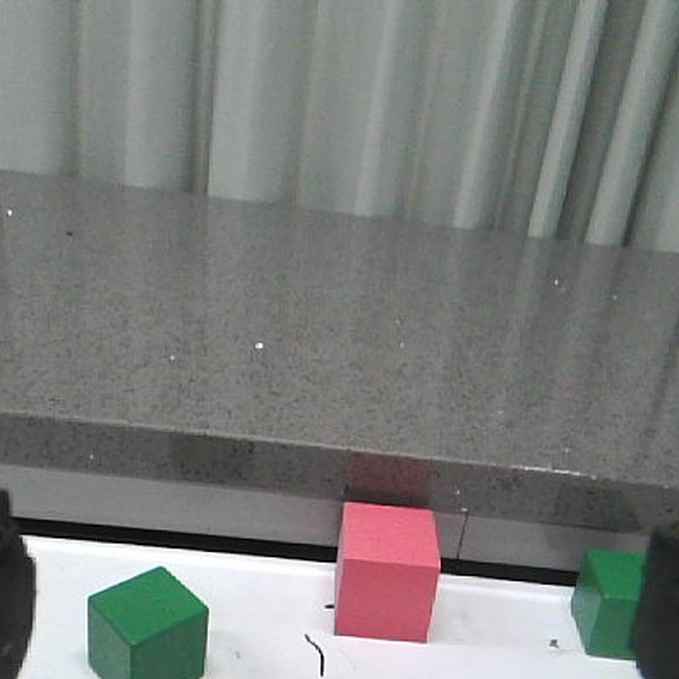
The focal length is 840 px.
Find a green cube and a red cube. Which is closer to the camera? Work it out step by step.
Green cube: at (144, 624), depth ≈ 44.9 cm
Red cube: at (390, 552), depth ≈ 51.0 cm
Depths: 44.9 < 51.0
Answer: green cube
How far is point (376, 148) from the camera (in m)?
1.09
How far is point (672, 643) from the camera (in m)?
0.09
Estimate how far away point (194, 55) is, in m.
1.10
